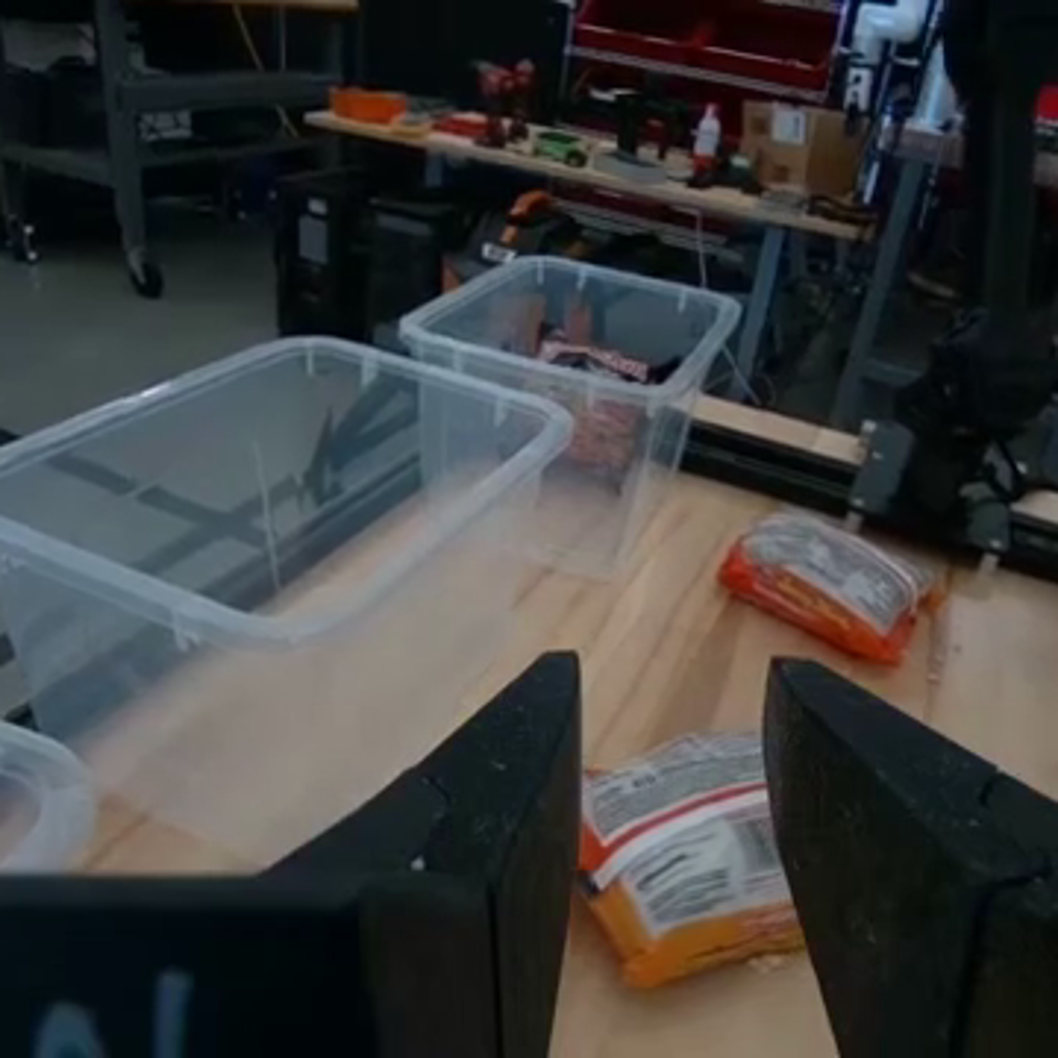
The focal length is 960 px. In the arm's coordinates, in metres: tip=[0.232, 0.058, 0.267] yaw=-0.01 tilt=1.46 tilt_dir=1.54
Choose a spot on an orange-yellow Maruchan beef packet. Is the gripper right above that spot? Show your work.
Orange-yellow Maruchan beef packet: pixel (683, 868)
Where the gripper would land: below the image
Error right in the image ≈ 0.060 m
Error up in the image ≈ 0.197 m
Image right, in the arm's axes = (cos(yaw), sin(yaw)) = (cos(-0.01), sin(-0.01)) = (1.000, -0.010)
Image up, in the arm's axes = (-sin(yaw), cos(yaw)) = (0.010, 1.000)
Move = error right × image right + error up × image up = 0.060 × (1.000, -0.010) + 0.197 × (0.010, 1.000) = (0.062, 0.196) m
Target = tip + move = (0.232, 0.058) + (0.062, 0.196) = (0.294, 0.254) m
Length of the move = √(0.062² + 0.196²) = 0.206 m
Lined up (within 0.02 m)? 0.206 ≥ 0.02, so no
